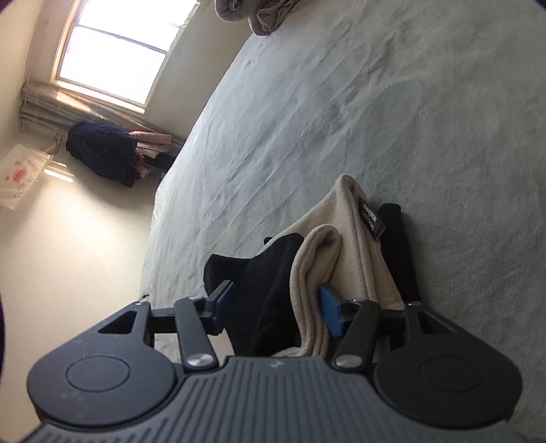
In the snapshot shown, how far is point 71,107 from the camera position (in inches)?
71.61

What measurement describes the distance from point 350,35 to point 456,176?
306mm

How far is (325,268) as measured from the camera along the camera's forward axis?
142 millimetres

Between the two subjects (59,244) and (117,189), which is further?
(117,189)

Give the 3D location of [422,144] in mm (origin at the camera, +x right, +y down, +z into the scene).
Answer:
(120, -66, 173)

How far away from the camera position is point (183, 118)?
7.867ft

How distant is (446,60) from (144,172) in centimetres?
276.1

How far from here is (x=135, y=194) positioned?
2.436 meters

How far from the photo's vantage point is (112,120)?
7.004 feet

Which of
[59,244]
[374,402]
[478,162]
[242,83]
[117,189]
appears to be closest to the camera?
[374,402]

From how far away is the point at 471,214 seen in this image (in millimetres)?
127

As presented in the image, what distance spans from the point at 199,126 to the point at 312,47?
1.041 metres

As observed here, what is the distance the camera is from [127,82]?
2.054m

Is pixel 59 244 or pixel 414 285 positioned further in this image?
pixel 59 244

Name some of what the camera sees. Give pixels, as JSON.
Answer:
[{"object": "window", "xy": [119, 44]}]

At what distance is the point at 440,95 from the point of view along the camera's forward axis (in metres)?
0.163

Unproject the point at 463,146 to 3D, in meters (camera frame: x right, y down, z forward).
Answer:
(0.137, -0.058, 0.140)

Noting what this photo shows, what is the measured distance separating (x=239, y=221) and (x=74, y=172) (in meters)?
2.683
